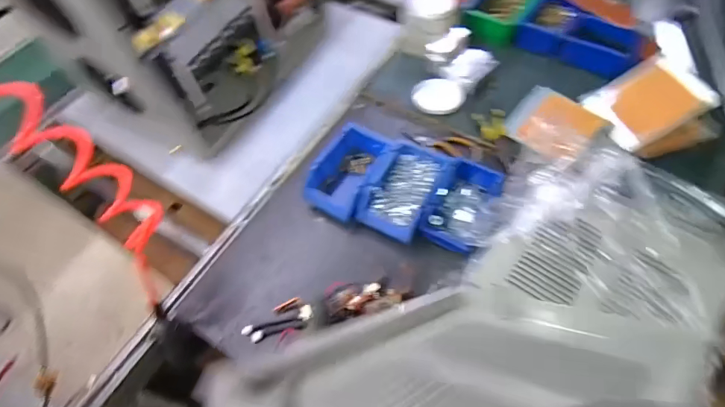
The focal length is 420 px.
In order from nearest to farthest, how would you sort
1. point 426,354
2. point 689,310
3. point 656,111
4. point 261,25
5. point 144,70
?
1. point 426,354
2. point 689,310
3. point 144,70
4. point 656,111
5. point 261,25

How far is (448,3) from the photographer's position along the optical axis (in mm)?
963

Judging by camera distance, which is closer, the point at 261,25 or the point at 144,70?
the point at 144,70

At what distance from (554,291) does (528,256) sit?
0.064 m

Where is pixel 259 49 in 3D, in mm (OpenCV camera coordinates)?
(-240, -360, 989)

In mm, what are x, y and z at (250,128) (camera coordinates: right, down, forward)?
(-258, -172, 971)

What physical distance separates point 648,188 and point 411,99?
1.637 ft

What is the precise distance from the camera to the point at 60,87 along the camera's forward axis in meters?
1.105

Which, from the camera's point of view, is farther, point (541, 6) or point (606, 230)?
point (541, 6)

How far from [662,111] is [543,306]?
475mm

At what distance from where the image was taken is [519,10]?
39.81 inches

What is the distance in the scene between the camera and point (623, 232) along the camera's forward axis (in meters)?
0.622

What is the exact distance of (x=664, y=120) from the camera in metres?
0.805

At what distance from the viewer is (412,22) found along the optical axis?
974mm

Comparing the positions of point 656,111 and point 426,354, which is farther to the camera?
point 656,111

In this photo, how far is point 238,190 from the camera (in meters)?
0.965

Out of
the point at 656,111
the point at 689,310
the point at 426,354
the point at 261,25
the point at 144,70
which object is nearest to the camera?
the point at 426,354

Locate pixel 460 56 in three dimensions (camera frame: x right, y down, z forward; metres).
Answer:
(0.218, -0.328, 0.941)

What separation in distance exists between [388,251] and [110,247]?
54.1cm

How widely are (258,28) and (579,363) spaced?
0.952 meters

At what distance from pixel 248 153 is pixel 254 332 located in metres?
0.425

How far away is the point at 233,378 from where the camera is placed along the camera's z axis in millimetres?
287

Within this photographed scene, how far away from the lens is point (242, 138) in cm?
95.9
